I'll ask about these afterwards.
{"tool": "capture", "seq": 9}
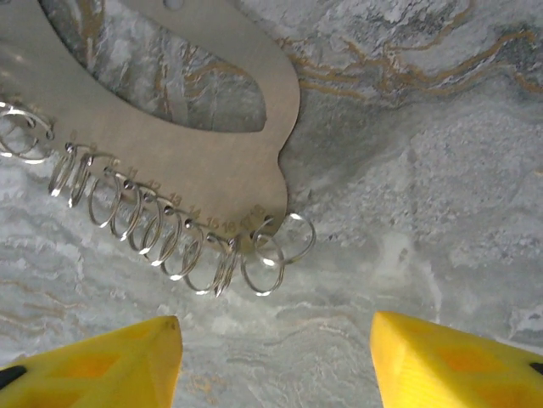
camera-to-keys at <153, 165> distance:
13cm
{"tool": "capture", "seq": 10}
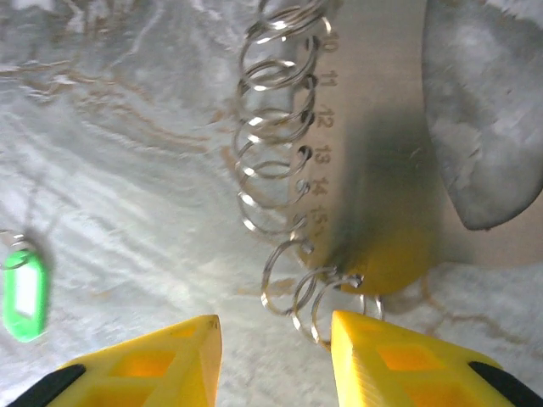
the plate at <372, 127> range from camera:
9cm
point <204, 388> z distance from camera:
8cm
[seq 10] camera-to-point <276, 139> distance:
10cm
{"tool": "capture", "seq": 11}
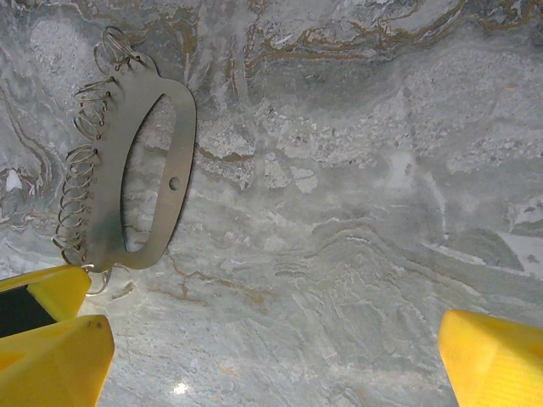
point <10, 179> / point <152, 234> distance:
16cm
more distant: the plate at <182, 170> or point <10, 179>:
point <10, 179>
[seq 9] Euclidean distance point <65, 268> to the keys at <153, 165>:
7cm
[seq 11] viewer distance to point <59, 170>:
25cm
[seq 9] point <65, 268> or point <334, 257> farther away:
point <65, 268>
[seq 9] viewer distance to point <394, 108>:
11cm
